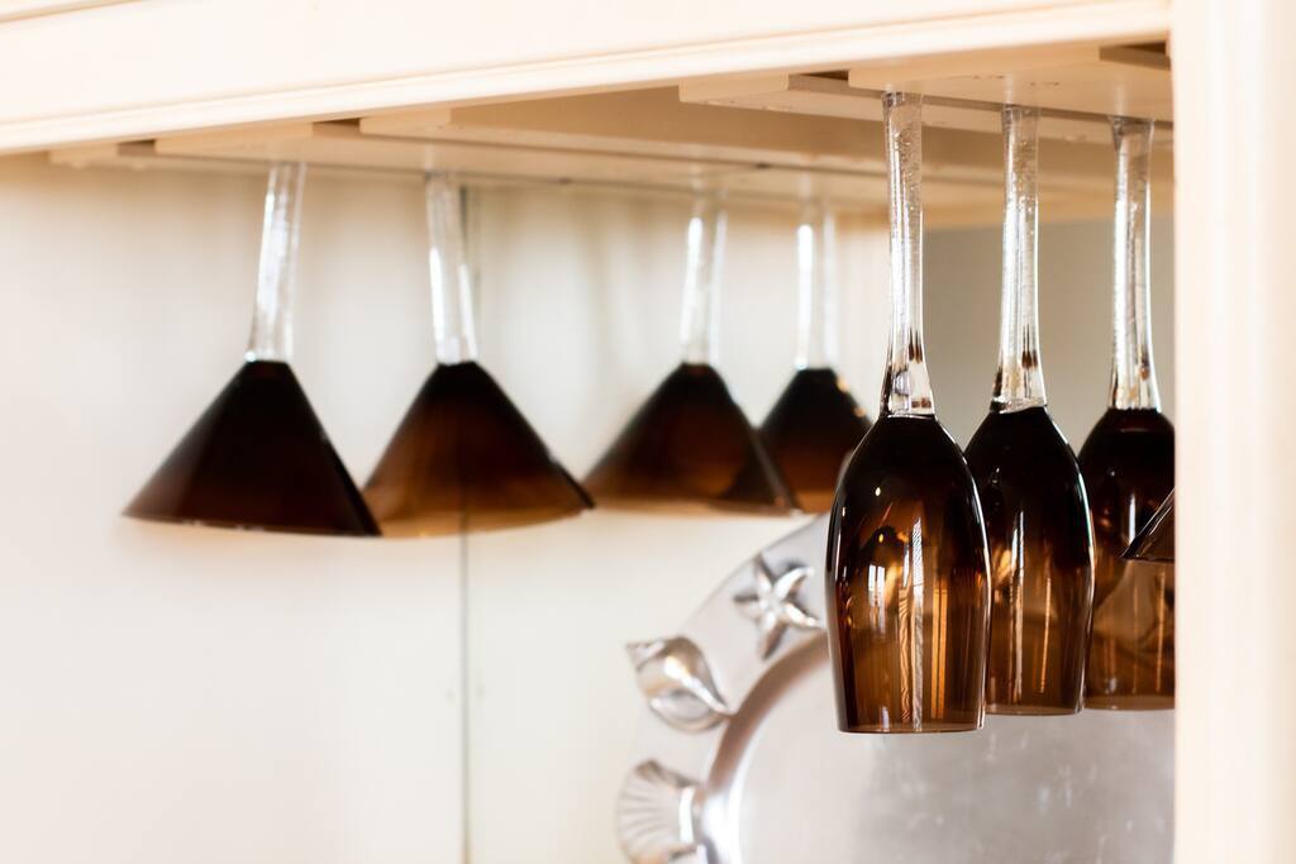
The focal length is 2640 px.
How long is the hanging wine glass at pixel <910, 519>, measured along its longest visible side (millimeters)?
Approx. 202 millimetres.

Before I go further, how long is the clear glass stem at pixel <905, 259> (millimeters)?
Approx. 105 millimetres.

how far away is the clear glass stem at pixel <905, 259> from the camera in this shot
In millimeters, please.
Approx. 862 millimetres.

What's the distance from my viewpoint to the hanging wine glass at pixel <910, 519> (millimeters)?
Approx. 833 millimetres.

